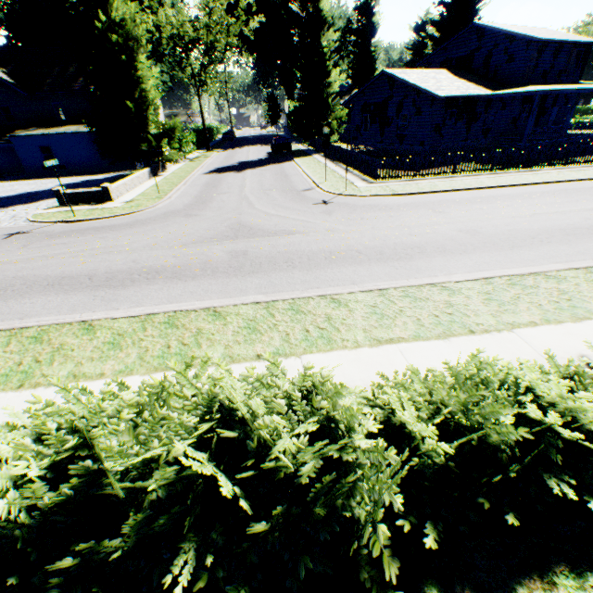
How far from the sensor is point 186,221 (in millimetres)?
12945

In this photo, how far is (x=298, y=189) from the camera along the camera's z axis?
17.6m

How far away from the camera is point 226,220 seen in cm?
1290

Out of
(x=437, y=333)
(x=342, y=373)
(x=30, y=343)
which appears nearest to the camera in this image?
(x=342, y=373)

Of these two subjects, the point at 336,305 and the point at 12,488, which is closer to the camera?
the point at 12,488

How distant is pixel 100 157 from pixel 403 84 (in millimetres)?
28252

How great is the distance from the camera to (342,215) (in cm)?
1263

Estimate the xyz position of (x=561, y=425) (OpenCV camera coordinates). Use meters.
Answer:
(2.93, 1.43, 3.27)

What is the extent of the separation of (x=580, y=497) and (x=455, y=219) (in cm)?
1021

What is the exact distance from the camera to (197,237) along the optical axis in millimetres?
11156

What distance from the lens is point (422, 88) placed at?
2236 cm

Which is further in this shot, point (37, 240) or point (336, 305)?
point (37, 240)

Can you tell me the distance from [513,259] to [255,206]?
10876 mm

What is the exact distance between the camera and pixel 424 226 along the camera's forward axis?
36.0 ft

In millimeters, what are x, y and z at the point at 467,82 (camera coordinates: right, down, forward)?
(14495, -18109, 25141)

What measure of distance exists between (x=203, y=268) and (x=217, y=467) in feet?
22.5

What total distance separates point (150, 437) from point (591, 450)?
449cm

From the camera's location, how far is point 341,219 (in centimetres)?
1220

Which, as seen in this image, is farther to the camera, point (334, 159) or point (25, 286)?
point (334, 159)

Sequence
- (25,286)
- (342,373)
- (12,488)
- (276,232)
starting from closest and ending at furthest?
(12,488)
(342,373)
(25,286)
(276,232)

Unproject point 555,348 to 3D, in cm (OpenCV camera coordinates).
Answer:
(447, 90, 511)

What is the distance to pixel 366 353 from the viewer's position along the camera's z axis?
525 centimetres

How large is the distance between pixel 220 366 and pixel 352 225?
9.18 meters
